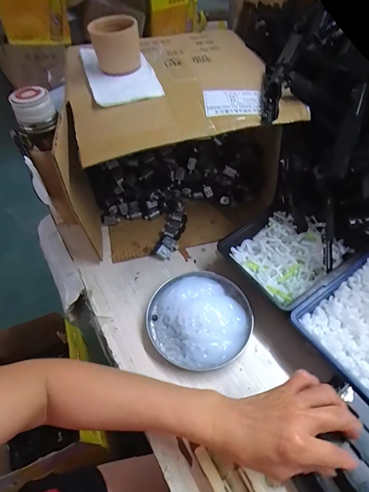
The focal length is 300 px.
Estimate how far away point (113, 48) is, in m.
0.371
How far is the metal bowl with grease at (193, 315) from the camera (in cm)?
42.0
